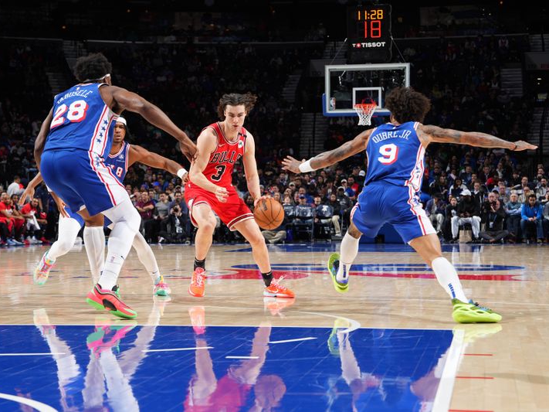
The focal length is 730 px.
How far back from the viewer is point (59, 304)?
6534 mm

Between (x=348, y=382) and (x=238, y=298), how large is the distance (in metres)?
3.58

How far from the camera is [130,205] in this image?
563cm

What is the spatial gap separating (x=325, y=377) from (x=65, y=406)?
1225 millimetres

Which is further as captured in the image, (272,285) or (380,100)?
(380,100)

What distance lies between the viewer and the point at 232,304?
6.52 meters

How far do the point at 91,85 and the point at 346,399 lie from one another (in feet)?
11.2

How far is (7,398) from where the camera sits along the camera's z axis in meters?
3.13

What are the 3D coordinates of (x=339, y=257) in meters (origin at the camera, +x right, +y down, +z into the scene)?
(0.60, 0.47, 6.80)

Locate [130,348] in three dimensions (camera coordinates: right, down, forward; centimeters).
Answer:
(-85, 84, 432)

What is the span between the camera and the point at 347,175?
2275cm

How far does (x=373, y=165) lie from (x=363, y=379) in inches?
101

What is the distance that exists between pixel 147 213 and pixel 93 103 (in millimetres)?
14188

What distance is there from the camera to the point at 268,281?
7055 millimetres

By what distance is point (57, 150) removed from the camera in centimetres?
535

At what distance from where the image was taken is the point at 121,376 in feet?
11.6

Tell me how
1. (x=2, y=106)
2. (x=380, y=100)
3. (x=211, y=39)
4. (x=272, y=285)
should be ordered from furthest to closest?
(x=211, y=39) > (x=2, y=106) > (x=380, y=100) > (x=272, y=285)

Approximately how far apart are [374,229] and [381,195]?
0.37 meters

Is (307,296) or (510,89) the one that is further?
(510,89)

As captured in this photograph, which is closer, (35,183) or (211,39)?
(35,183)

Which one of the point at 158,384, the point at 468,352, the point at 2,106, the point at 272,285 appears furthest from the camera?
the point at 2,106

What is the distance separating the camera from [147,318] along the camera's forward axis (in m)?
5.61

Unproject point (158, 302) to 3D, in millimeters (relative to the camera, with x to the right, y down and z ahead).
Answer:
(-1052, 877, 6623)
